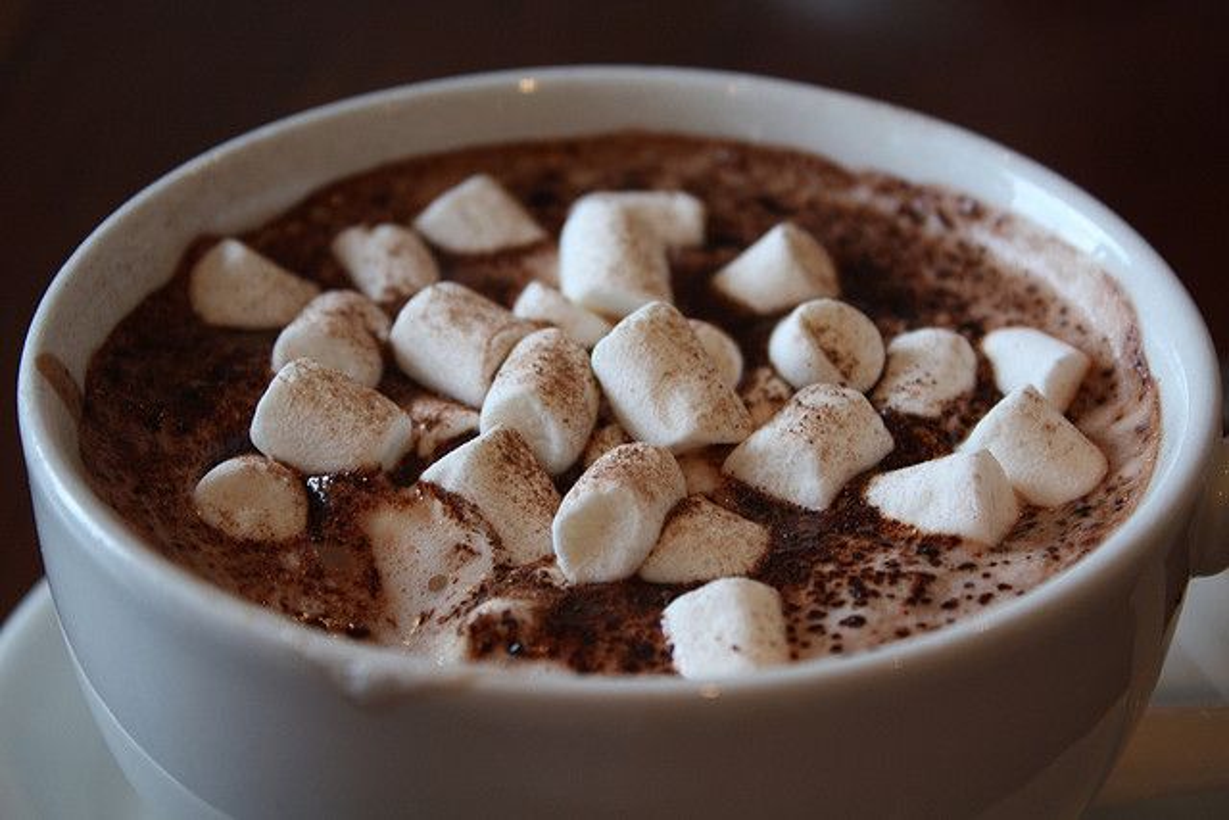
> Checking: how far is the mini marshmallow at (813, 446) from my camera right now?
around 21.7 cm
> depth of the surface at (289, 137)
around 26.2 cm
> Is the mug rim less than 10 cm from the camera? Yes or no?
no
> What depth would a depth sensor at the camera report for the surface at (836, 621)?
around 19.9 cm
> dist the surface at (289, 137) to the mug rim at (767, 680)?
around 10.8 cm
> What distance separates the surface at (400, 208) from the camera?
around 27.0 cm
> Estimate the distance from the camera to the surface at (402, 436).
around 22.1 cm
